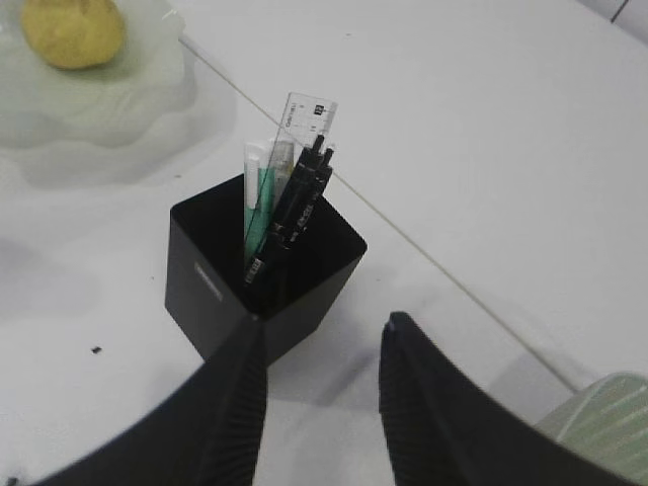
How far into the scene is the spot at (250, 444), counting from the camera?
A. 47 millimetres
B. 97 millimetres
B.
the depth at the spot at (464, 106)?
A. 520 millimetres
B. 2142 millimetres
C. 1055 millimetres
A.
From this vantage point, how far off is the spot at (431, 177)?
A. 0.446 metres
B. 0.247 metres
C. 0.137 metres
A.
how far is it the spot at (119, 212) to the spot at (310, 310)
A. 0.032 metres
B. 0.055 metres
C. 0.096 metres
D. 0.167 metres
D.
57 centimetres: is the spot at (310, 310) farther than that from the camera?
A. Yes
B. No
B.
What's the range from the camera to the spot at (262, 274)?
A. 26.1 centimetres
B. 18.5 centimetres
A.
